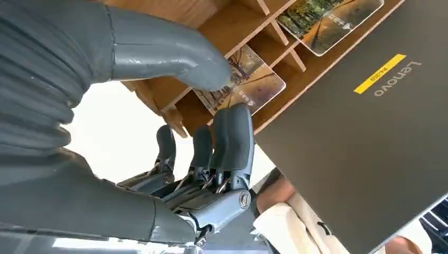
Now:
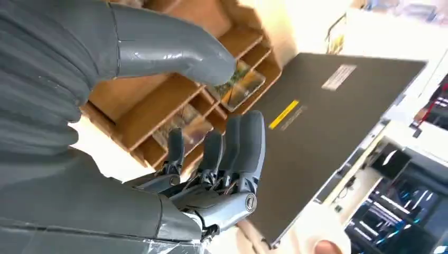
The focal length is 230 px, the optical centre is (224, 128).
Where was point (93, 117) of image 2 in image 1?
hidden
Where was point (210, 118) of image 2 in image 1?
[280, 68]
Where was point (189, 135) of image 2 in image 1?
[249, 93]
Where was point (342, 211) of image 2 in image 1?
hidden
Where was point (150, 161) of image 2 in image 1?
[191, 128]
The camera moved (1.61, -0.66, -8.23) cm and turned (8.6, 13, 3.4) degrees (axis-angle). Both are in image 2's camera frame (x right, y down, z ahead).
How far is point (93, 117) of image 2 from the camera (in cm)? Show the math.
In image 1: hidden, so can't triangulate
Depth ≈ 21.2 cm
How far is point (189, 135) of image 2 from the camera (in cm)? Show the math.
In image 1: (249, 93)
Lens distortion: small
Corrected for the turn = (249, 93) rotated by (-8.6, -13, -3.4) degrees = (195, 128)
Shift in y = 128 − 135 = -7 px, too small to triangulate
Depth ≈ 24.3 cm
